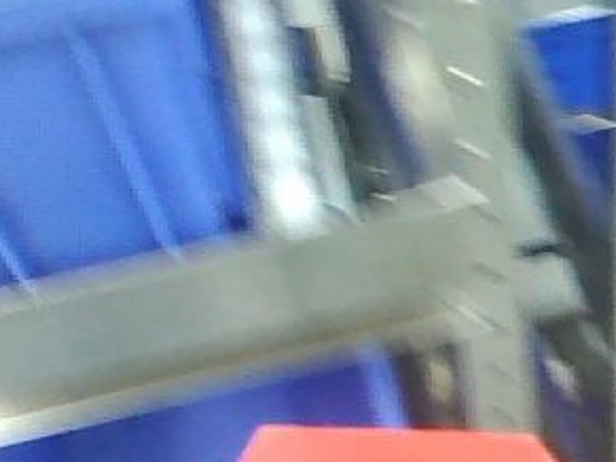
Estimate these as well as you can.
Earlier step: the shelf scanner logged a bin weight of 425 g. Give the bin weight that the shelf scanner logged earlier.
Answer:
425 g
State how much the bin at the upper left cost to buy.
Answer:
Can't tell from the photo.
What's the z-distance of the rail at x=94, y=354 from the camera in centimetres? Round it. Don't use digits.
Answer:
Fifty-four centimetres.
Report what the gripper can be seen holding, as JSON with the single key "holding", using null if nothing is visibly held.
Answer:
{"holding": null}
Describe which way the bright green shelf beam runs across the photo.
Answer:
The shelf beam is grey, not bright green, and it slopes up from left to right.
